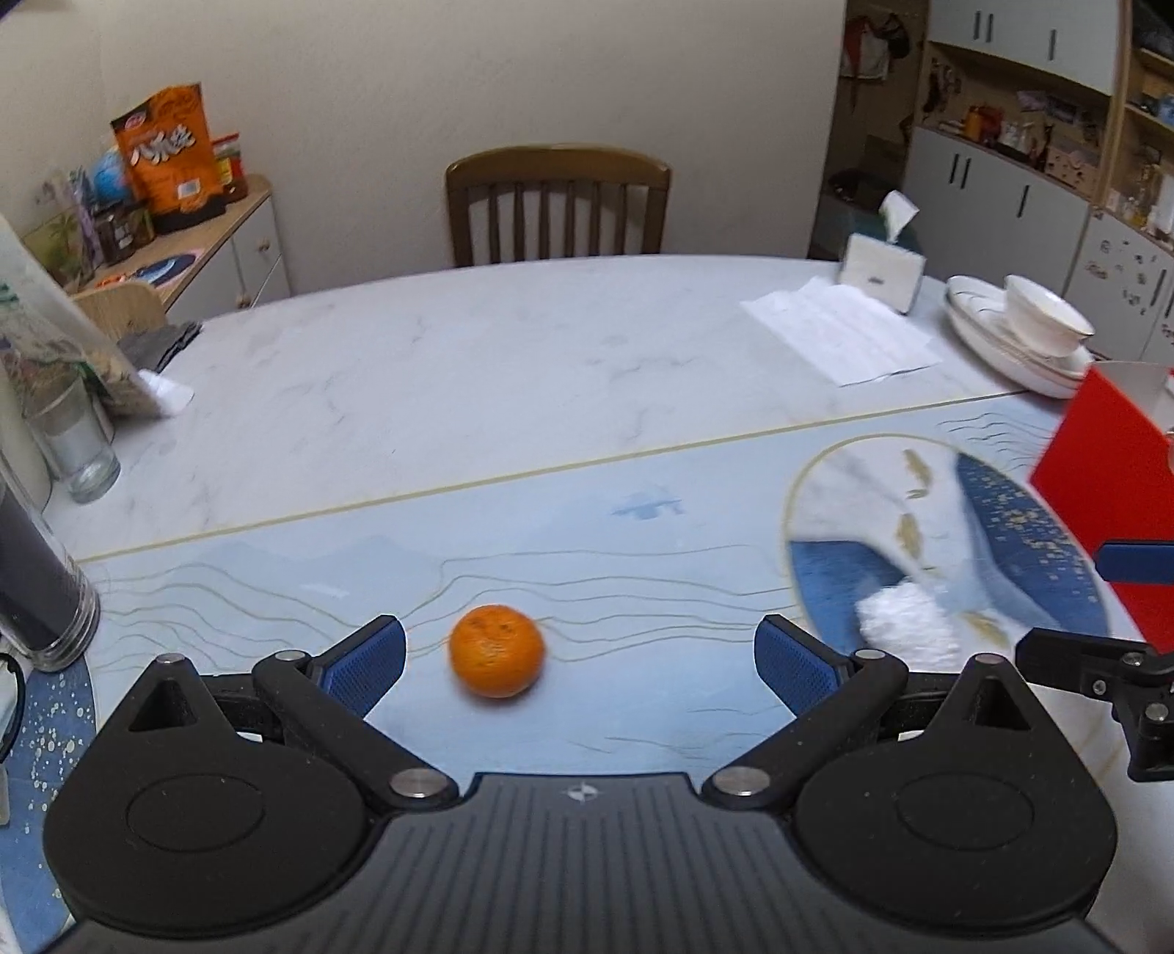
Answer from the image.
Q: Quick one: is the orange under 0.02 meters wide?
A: no
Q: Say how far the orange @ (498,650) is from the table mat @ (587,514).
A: 0.107 meters
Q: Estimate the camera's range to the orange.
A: 0.193 meters
